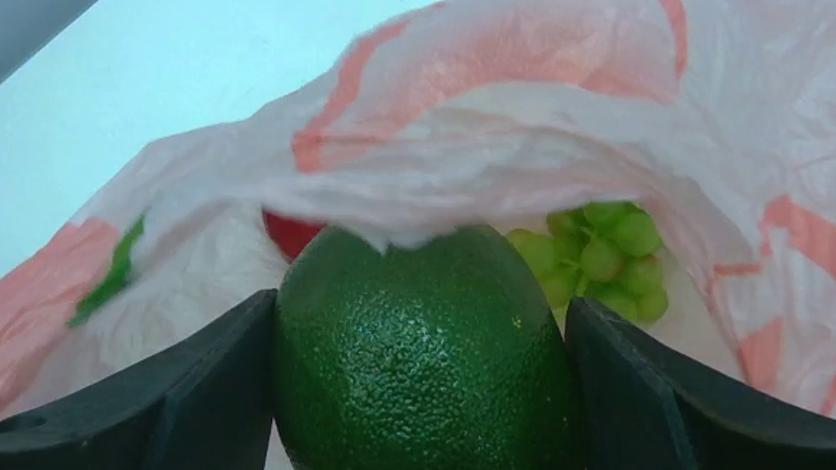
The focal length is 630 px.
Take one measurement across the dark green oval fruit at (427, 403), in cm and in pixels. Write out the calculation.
Real span ≈ 6.0 cm
Endpoints: (276, 405), (581, 402)
Apparent span = √((581 - 276)² + (405 - 402)²) = 305 px
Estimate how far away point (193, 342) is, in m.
0.11
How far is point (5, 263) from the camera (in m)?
0.38
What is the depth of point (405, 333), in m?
0.11
